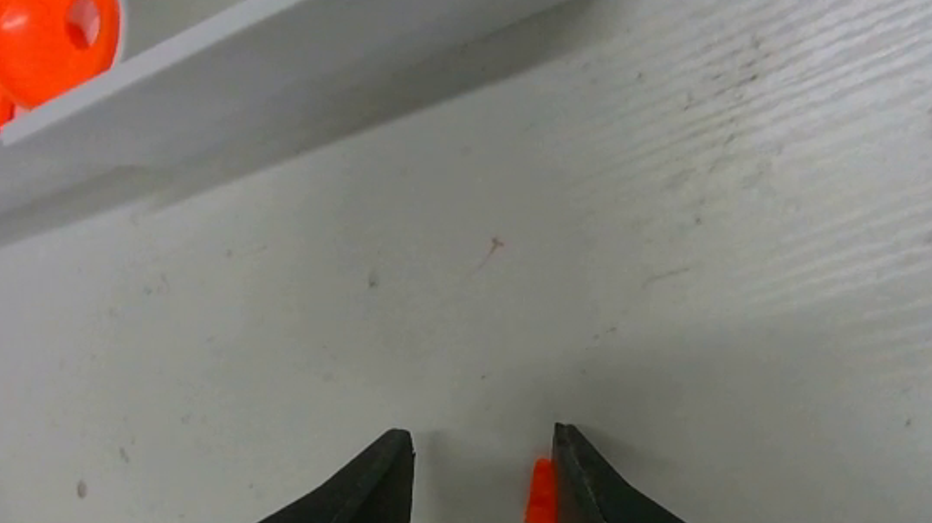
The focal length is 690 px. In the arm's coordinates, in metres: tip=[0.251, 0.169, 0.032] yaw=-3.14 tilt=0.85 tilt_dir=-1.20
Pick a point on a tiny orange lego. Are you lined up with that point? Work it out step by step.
Tiny orange lego: pixel (541, 496)
Spot straight below the gripper: (501, 431)
Gap right in the picture ≈ 0.010 m
Gap up in the picture ≈ -0.015 m
Picture right, in the arm's axes = (cos(yaw), sin(yaw)) = (cos(-3.14), sin(-3.14)) = (-1.000, -0.002)
Picture up, in the arm's axes = (-sin(yaw), cos(yaw)) = (0.002, -1.000)
Move = gap right × picture right + gap up × picture up = 0.010 × (-1.000, -0.002) + (-0.015) × (0.002, -1.000) = (-0.010, 0.015) m
Target = tip + move = (0.251, 0.169) + (-0.010, 0.015) = (0.241, 0.184) m
Length of the move = √((-0.010)² + 0.015²) = 0.018 m
Lined up (within 0.02 m)? 0.018 < 0.02, so yes
